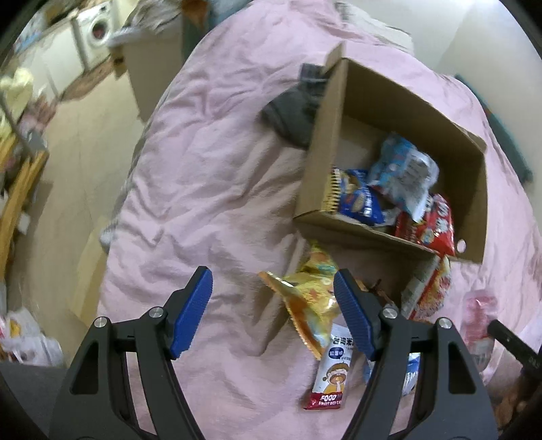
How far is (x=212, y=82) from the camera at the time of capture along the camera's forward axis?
0.946 ft

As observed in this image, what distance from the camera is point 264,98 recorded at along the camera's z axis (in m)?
0.33

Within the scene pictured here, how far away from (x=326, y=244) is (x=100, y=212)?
0.92 meters

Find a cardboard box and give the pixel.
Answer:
(471, 190)

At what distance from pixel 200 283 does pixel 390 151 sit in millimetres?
267

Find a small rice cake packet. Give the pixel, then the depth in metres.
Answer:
[334,369], 0.162 metres

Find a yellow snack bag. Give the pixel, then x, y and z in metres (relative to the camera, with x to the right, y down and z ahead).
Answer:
[305,298], at (0.026, 0.064, 0.156)

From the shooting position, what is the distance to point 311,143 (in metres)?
0.26

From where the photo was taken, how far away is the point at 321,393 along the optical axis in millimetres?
147

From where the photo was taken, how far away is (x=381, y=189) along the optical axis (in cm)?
23.9

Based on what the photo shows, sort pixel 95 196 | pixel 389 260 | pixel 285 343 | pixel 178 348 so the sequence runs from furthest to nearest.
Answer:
pixel 95 196 > pixel 389 260 > pixel 285 343 > pixel 178 348

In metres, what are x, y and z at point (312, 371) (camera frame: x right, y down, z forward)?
(0.042, 0.159, 0.170)

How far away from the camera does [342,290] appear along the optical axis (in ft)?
0.33

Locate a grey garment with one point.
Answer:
(291, 112)

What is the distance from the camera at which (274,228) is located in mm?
231

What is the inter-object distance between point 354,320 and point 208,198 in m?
0.20

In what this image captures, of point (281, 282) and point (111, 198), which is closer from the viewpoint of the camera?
point (281, 282)

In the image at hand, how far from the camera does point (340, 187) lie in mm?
204

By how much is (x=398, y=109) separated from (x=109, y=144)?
1.22m

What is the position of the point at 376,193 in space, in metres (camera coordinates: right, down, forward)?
(0.137, -0.032, 0.250)

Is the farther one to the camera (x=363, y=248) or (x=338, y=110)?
(x=363, y=248)
